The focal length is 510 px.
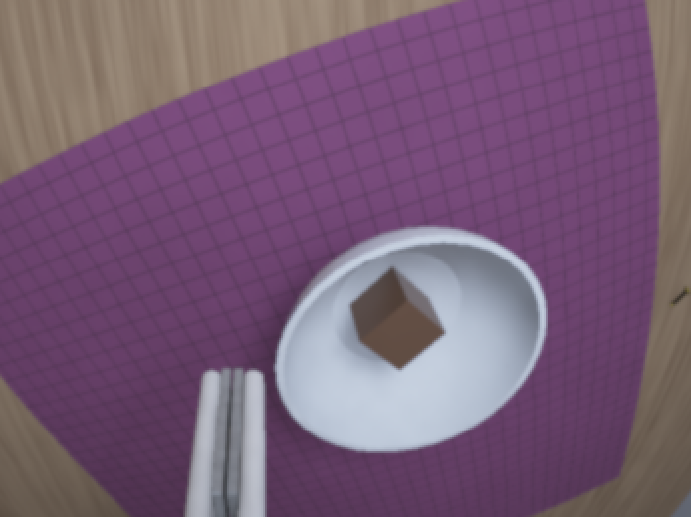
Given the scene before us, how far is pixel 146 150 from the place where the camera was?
0.189m

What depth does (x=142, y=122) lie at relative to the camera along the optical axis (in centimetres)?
18.4

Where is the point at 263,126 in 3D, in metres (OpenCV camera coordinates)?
(-0.031, -0.052, 0.193)

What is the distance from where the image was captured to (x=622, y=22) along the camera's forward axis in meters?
0.193

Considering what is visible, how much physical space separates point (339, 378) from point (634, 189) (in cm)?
18.1

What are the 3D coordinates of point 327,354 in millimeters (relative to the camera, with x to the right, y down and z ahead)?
(-8, 46, 243)

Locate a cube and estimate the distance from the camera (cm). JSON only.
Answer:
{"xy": [395, 319], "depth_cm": 21.1}

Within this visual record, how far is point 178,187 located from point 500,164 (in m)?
0.140

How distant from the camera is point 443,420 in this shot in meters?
0.247

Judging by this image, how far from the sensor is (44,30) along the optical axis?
0.522ft

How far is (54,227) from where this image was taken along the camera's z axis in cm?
19.8

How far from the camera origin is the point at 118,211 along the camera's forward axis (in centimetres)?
20.0

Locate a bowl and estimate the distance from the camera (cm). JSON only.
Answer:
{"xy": [437, 382], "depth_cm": 25.6}

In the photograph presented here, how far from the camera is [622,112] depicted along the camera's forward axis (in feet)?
0.705
